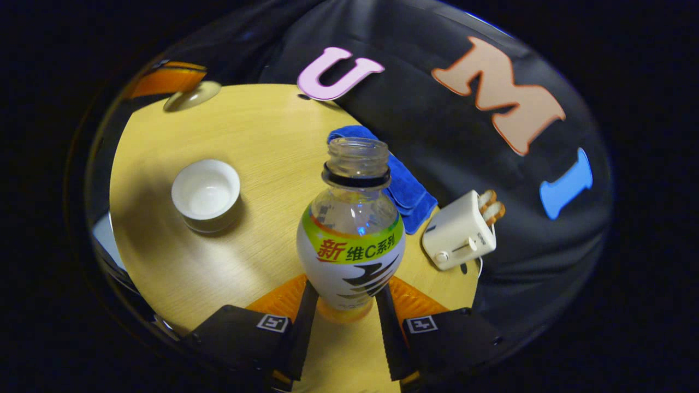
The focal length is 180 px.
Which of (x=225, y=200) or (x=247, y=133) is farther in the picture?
(x=247, y=133)

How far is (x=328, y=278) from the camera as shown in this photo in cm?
8.3

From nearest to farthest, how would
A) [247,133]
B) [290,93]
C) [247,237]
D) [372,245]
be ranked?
1. [372,245]
2. [247,237]
3. [247,133]
4. [290,93]

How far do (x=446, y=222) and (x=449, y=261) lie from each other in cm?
11.0

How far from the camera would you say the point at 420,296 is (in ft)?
0.320

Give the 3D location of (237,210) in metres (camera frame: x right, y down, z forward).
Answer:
(-0.165, 0.018, 0.219)

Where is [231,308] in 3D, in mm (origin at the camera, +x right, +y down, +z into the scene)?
(-67, 70, 63)

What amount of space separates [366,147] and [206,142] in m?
0.347

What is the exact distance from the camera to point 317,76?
54.1cm

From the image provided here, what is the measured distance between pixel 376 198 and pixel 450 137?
515 millimetres

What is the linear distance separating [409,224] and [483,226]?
178 millimetres

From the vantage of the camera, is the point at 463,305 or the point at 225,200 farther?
the point at 463,305

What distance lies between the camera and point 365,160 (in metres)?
0.073

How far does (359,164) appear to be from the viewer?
0.242 feet

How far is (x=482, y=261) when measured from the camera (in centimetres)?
51.0

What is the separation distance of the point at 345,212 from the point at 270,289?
19.1 cm

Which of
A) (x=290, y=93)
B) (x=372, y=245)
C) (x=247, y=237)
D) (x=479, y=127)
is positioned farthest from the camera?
(x=290, y=93)

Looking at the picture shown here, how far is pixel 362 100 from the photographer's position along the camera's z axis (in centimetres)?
55.1

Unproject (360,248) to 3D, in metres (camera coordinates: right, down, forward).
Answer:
(0.005, 0.025, 0.076)

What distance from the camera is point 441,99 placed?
1.298 feet

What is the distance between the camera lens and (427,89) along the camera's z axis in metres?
0.401

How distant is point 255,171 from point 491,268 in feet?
2.828

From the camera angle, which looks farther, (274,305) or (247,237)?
(247,237)
